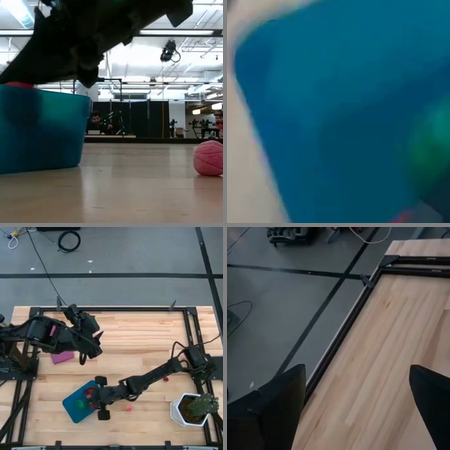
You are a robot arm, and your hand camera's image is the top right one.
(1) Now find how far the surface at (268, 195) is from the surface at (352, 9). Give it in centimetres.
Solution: 10
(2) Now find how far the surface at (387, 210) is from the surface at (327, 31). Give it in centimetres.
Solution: 8
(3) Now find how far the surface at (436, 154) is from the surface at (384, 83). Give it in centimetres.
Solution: 7
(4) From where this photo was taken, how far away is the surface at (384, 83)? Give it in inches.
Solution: 9
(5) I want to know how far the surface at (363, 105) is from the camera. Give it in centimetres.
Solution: 22
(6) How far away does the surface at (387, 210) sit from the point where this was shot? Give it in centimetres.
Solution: 19
